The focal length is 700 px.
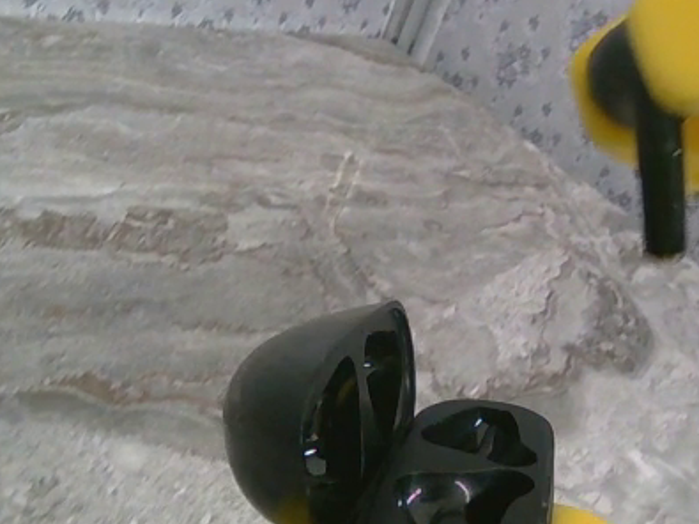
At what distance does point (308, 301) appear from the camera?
34.3 cm

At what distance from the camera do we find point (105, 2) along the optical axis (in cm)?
55.1

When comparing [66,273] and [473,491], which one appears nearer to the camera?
[473,491]

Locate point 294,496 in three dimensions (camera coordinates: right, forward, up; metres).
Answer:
(-0.005, 0.067, -0.023)

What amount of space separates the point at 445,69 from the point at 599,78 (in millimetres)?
721

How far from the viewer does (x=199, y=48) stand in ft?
1.767

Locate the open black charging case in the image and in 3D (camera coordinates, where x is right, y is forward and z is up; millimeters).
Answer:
(450,519), at (11, 77, -29)

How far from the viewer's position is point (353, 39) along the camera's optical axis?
691 millimetres

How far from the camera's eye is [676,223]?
8.8 cm

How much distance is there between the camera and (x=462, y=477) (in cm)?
7.9

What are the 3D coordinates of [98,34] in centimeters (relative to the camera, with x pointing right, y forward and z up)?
(-16.8, 49.7, 15.3)

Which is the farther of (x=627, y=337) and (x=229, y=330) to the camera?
(x=627, y=337)

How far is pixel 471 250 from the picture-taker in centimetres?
44.1

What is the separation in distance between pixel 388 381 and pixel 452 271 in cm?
31.8

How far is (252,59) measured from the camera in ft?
1.838

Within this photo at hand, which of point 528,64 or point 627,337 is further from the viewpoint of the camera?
point 528,64

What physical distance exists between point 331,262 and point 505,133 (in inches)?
12.78

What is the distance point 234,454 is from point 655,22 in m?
0.069
